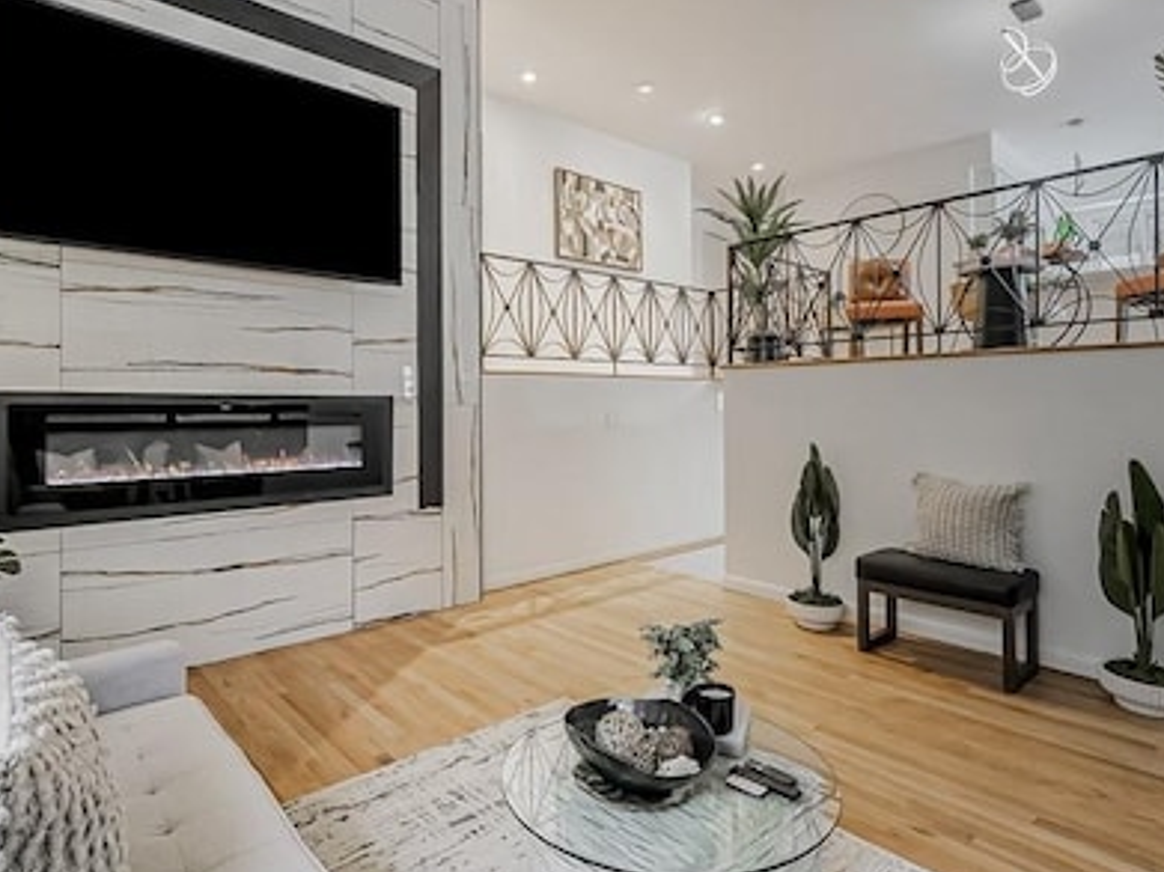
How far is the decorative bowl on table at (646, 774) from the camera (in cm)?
166.7
